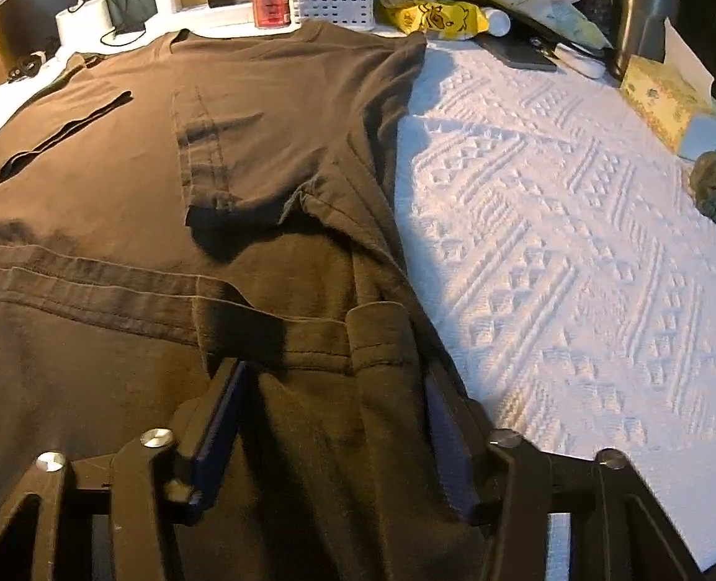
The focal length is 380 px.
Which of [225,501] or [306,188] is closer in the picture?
[225,501]

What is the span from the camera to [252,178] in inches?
7.19

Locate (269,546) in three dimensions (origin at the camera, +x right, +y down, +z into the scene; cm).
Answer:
(-2.4, 7.7, 9.3)

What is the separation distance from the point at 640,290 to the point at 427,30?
332 mm

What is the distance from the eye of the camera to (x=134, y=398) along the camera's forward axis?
11.6 cm

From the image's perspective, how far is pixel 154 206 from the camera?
17.6 centimetres

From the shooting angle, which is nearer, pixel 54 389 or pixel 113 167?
pixel 54 389

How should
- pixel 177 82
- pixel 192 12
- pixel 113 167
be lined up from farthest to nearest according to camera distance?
pixel 192 12, pixel 177 82, pixel 113 167

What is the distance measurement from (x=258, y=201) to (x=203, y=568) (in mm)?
150

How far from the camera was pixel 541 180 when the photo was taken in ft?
0.65

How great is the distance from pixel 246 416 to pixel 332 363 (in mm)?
34

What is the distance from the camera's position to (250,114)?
224 mm

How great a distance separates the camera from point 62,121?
240mm

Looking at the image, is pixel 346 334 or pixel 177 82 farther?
pixel 177 82

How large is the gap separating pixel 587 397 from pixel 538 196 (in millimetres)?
112

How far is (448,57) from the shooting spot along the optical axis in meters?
0.31

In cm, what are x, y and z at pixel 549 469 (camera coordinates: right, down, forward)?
(4.0, 3.8, 6.7)

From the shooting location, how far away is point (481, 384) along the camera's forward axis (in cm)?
12.9

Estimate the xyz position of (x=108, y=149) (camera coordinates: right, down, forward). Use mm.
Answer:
(-172, -96, 211)

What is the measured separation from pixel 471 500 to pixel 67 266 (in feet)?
0.62

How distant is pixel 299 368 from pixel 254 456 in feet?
0.11

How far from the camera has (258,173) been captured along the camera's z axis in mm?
184

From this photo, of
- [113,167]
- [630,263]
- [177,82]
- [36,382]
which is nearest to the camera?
[36,382]
